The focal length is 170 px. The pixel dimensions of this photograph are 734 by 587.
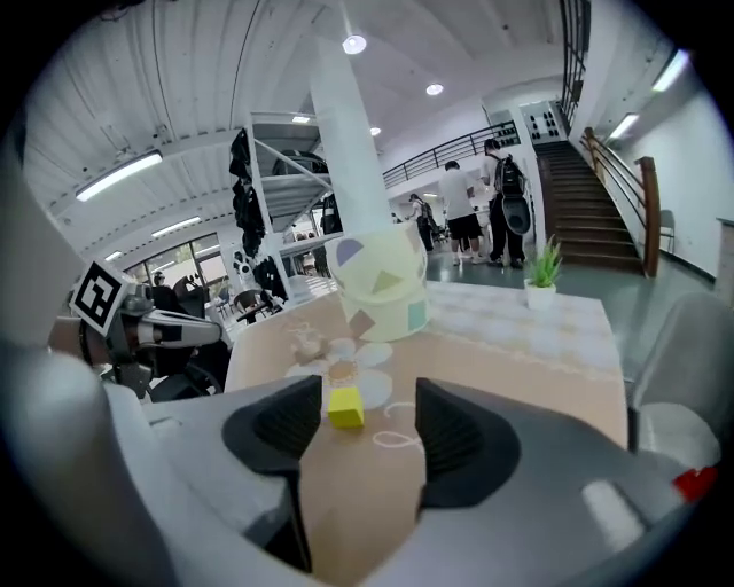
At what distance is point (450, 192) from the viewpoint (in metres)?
2.175

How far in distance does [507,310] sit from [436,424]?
315mm

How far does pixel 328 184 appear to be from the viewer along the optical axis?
1.005 meters

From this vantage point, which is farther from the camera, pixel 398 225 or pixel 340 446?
pixel 398 225

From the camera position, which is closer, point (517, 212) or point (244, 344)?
point (244, 344)

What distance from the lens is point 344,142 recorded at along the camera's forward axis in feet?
2.549

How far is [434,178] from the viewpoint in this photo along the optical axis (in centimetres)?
498.5

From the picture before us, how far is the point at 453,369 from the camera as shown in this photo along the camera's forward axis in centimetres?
19.7

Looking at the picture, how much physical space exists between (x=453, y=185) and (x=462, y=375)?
2.767m

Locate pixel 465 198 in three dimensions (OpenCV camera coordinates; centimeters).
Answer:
(138.6, -137.7, 214.2)

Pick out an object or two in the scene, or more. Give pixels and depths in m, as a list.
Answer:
- yellow block (343, 407): 0.152 m

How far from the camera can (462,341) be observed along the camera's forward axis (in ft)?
0.800

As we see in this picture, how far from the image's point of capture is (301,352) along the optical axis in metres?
0.301

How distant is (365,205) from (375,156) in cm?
35.9

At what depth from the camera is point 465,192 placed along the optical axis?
2100 millimetres

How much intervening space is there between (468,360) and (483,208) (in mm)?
3250

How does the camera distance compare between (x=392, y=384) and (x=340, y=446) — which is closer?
(x=340, y=446)

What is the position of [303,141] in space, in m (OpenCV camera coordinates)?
(-0.529, -1.221, 1.073)
